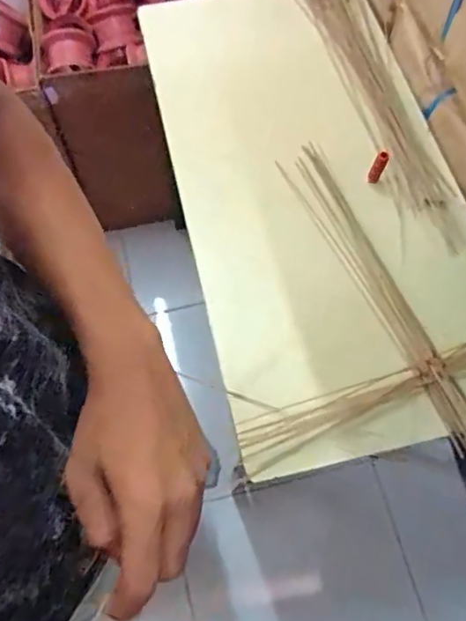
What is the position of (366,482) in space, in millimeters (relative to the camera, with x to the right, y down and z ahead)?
(349, 446, 1427)

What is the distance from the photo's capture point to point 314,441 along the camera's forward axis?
632mm

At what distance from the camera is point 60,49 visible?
40.86 inches

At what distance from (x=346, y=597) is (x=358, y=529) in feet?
0.51

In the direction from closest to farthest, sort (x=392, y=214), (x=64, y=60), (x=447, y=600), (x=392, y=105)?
(x=392, y=214), (x=392, y=105), (x=64, y=60), (x=447, y=600)

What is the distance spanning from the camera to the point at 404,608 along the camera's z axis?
1.31 metres

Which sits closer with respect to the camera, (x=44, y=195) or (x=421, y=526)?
(x=44, y=195)

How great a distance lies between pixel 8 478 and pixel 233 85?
786 millimetres

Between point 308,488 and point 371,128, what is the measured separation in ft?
3.23

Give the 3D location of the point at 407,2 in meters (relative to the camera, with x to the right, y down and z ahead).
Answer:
(0.279, -0.493, 0.828)

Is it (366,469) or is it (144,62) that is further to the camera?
(366,469)

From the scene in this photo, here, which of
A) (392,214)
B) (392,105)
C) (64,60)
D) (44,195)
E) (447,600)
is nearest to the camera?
(44,195)

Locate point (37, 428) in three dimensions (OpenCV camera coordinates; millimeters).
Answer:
(-116, 70, 318)

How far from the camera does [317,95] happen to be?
2.890 feet

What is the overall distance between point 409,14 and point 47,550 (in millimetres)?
877

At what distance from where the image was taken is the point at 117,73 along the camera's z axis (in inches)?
40.75

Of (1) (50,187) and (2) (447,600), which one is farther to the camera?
(2) (447,600)

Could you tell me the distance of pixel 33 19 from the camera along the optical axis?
114.1cm

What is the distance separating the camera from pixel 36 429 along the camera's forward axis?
317 millimetres

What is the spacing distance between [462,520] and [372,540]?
0.23 m

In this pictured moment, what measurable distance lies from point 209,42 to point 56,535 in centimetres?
82.4

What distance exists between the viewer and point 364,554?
138.6 cm

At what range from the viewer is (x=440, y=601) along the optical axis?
4.231 feet
